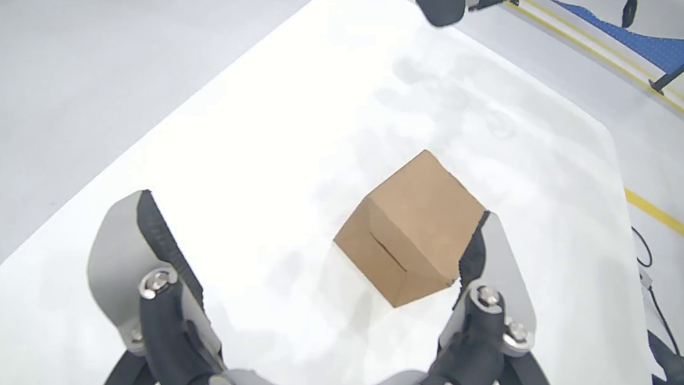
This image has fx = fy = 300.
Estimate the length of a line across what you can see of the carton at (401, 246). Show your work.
Real span ≈ 11.0 cm
Edges: (368, 279), (464, 187)
Apparent span = √((464 - 368)² + (279 - 187)²) = 133 px
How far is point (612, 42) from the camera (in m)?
2.25
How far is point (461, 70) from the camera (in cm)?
48.9
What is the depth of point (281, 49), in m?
0.39
